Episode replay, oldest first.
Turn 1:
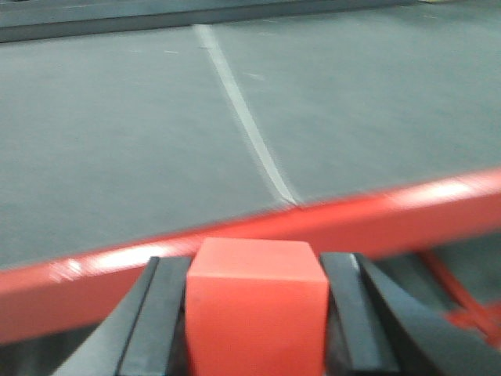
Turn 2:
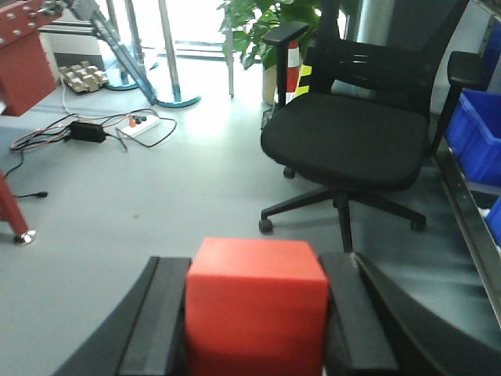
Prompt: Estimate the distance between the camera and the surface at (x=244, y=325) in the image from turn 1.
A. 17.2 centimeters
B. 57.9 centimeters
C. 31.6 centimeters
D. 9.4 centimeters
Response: D

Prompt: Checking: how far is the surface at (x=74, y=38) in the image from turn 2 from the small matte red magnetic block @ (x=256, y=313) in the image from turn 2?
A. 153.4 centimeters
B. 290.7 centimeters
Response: B

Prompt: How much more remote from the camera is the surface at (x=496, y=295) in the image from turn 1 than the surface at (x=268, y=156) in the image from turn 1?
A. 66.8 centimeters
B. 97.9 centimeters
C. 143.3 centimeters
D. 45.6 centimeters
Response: A

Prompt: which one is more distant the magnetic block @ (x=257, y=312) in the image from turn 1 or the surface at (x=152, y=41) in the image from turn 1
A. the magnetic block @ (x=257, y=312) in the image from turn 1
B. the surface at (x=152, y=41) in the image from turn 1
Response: B

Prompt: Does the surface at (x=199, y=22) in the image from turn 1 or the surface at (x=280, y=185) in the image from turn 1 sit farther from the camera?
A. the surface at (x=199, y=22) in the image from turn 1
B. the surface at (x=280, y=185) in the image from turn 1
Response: A

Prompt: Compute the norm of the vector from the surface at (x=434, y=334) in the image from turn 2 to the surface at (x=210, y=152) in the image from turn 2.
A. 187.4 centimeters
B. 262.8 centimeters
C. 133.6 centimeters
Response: A

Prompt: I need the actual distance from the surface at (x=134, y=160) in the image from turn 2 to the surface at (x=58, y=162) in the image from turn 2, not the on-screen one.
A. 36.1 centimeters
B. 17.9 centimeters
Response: A

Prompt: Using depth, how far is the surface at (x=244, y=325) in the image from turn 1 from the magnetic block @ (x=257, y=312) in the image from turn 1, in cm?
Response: 0.4 centimeters.

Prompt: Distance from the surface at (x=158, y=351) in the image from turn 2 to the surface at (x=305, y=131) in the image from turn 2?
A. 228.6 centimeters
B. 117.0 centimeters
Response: B

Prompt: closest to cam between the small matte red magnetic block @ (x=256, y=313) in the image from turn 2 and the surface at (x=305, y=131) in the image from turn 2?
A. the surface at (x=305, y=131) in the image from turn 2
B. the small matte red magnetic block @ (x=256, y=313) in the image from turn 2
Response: B

